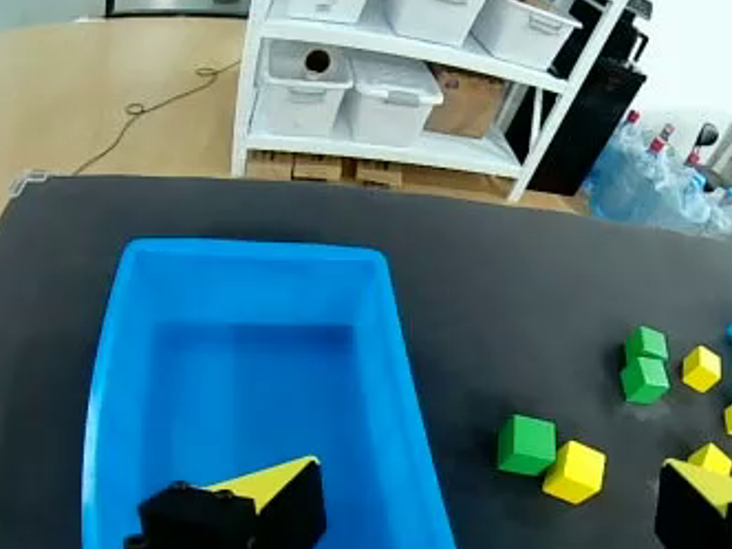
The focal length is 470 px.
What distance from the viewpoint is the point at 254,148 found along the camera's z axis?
1601 millimetres

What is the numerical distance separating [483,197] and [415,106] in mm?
489

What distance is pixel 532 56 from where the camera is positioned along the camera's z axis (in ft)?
4.541

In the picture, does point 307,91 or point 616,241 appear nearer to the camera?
point 616,241

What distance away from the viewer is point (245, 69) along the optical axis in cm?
132.7

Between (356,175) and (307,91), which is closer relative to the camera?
(307,91)

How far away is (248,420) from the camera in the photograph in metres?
0.277

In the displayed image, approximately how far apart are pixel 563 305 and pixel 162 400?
1.147 ft

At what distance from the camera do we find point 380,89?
4.668ft

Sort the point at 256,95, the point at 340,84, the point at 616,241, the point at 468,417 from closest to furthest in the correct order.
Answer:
the point at 468,417 → the point at 616,241 → the point at 340,84 → the point at 256,95

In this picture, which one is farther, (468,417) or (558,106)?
(558,106)

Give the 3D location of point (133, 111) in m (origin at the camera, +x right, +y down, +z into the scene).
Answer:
(-1.017, -0.668, 1.700)

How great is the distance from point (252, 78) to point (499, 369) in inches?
51.59

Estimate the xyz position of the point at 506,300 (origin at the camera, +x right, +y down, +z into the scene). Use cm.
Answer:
(12.2, 2.3, 39.4)

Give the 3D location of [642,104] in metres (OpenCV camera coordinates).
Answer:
(1.411, -0.943, 2.033)

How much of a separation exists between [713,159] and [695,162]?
0.814 m

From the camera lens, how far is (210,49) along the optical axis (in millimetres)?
2197

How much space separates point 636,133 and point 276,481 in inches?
86.56

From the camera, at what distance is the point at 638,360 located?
1.114 ft

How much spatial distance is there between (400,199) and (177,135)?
1.488 m

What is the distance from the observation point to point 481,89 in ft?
5.259

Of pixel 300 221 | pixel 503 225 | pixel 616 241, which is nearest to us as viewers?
pixel 300 221

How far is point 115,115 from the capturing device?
5.437ft
